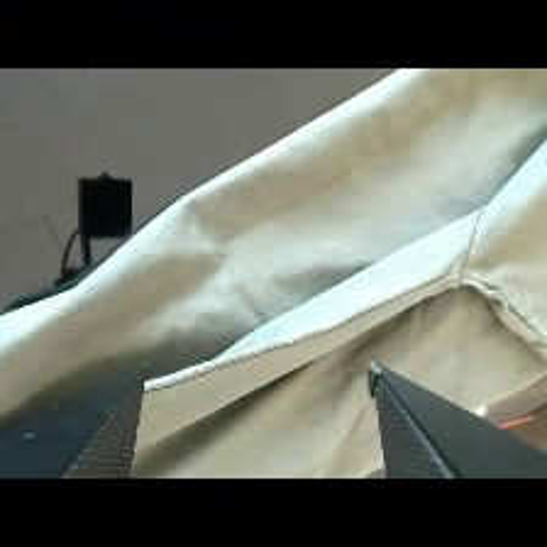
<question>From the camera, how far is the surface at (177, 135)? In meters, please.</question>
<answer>Around 0.257 m</answer>
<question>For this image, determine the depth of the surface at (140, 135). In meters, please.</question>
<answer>Around 0.254 m</answer>
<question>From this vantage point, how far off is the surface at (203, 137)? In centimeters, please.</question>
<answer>Around 26.0 cm</answer>
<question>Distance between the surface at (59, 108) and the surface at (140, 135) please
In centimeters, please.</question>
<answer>Around 3.4 cm</answer>
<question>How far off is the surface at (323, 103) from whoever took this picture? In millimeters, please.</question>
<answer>Around 267 mm</answer>
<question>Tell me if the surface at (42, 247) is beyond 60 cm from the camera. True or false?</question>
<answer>False</answer>
